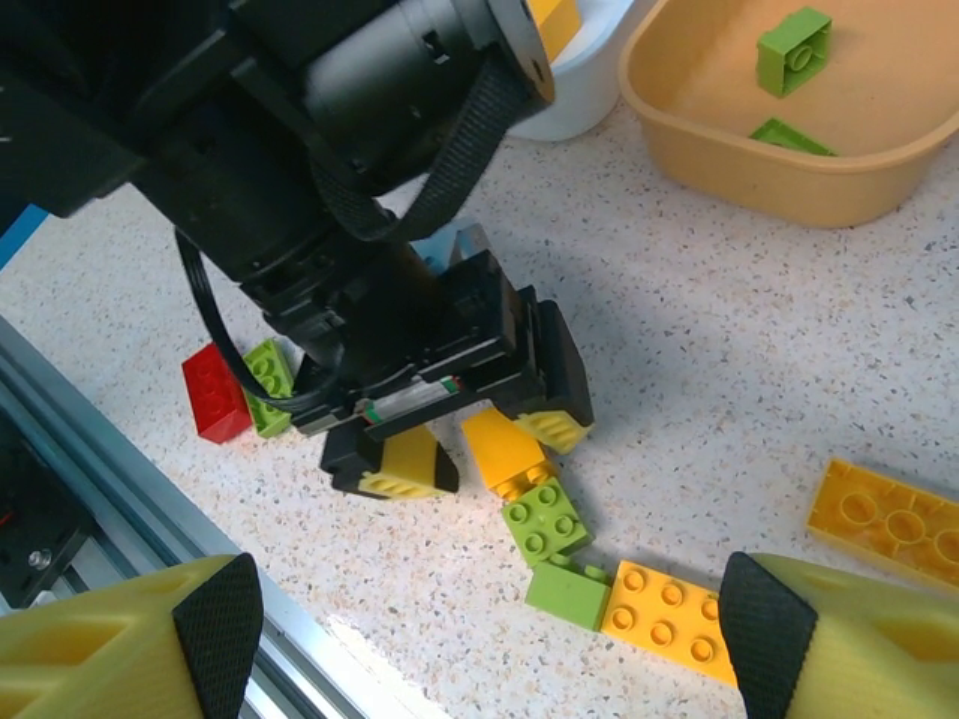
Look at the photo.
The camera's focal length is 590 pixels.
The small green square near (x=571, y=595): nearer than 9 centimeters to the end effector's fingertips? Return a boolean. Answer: false
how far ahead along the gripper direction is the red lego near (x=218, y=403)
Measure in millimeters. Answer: ~255 millimeters
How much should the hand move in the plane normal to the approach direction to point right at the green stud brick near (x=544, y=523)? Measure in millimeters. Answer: 27 millimeters right, 114 millimeters down
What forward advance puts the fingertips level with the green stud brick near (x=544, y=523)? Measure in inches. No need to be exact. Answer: ~6 inches
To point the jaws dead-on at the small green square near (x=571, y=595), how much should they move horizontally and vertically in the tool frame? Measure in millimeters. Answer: 36 millimeters right, 122 millimeters down
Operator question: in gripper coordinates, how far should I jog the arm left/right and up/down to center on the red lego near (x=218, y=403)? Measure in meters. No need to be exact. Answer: 0.17 meters left, 0.11 meters down
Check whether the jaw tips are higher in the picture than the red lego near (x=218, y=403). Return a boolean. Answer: false
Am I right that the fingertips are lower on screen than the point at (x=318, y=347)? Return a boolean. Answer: true
